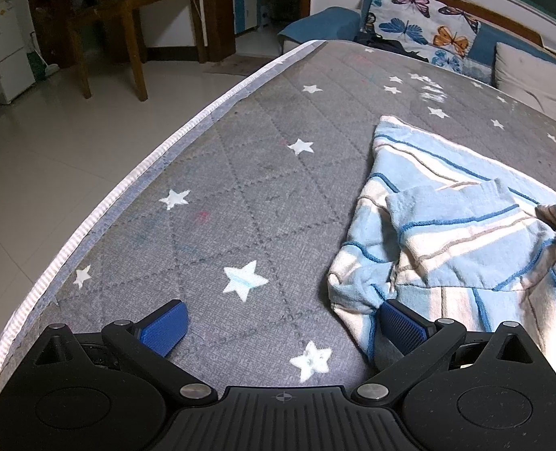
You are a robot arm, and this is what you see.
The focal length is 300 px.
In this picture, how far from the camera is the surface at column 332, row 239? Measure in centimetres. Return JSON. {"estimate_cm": 19.1}
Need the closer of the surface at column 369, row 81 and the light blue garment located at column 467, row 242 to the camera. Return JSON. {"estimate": "light blue garment located at column 467, row 242"}
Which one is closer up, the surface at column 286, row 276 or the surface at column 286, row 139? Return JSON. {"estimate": "surface at column 286, row 276"}
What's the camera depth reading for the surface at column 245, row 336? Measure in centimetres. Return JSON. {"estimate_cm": 15.0}
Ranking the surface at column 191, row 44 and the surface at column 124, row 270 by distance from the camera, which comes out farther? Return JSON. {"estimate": "surface at column 191, row 44"}
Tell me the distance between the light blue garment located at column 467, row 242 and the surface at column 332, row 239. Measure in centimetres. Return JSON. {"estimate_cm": 8.9}
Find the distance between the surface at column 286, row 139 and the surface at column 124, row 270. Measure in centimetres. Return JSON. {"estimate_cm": 17.6}
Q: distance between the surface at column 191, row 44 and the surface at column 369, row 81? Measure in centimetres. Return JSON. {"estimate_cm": 248.2}
